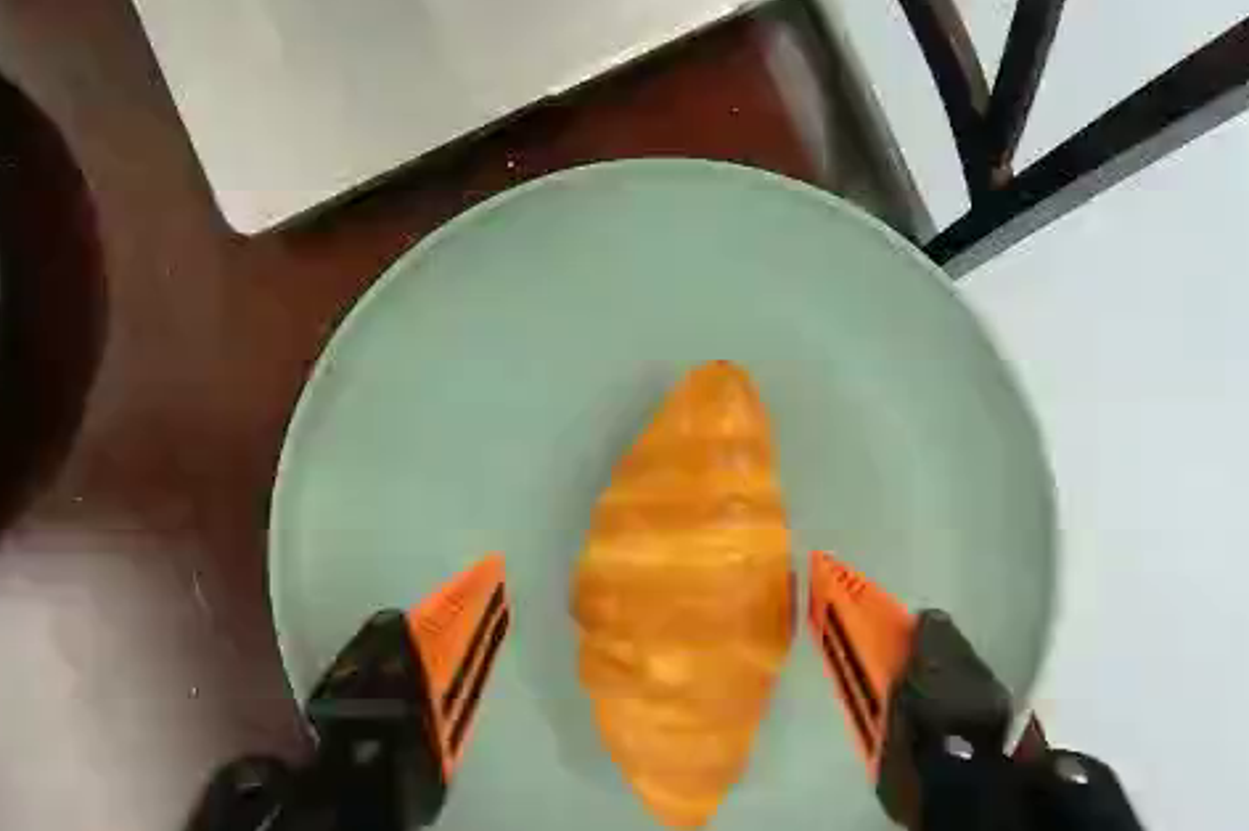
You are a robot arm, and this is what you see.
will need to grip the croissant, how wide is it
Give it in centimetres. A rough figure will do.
6
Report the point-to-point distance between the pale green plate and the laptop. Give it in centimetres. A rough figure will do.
13
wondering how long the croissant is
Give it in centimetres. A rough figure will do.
14
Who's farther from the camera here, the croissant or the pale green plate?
pale green plate
